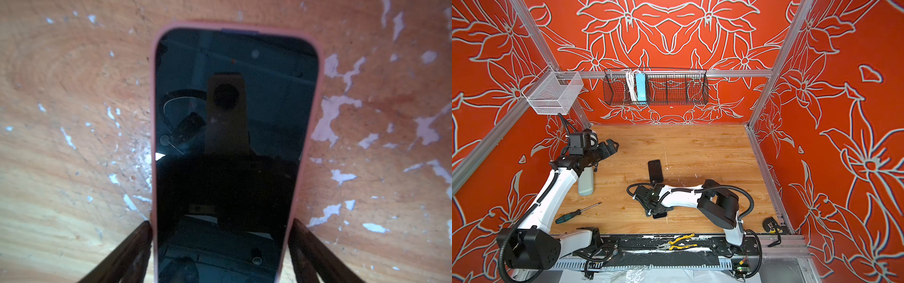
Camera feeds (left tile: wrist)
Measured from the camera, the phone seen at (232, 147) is 8 cm away.
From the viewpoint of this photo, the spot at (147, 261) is 9 cm away.
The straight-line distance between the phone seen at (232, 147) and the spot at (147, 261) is 8 cm.
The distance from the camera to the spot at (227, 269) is 10 cm.
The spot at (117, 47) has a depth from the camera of 8 cm.
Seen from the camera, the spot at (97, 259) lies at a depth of 11 cm.
